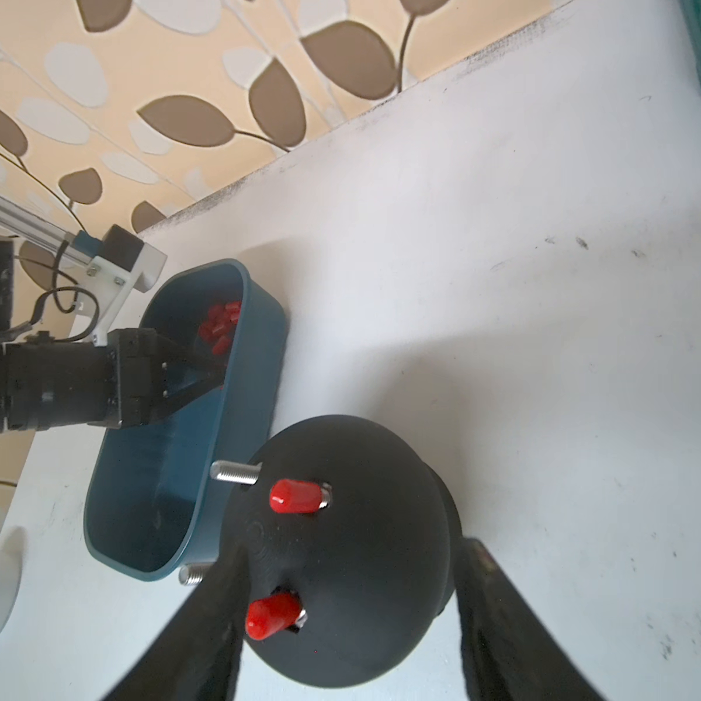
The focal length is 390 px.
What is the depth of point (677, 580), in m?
0.179
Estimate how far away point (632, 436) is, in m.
0.205
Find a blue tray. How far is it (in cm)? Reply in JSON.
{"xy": [155, 505], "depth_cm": 39.3}
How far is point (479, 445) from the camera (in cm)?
24.7
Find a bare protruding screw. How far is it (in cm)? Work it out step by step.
Location: (240, 473)
Opposite edges: (210, 470), (258, 474)
Size in pixels = √((258 − 210)² + (474 − 470)²) = 48 px
Real size ≈ 2.2 cm
Depth = focal length × real size / size in pixels = 390 × 2.2 / 48 = 17.9 cm
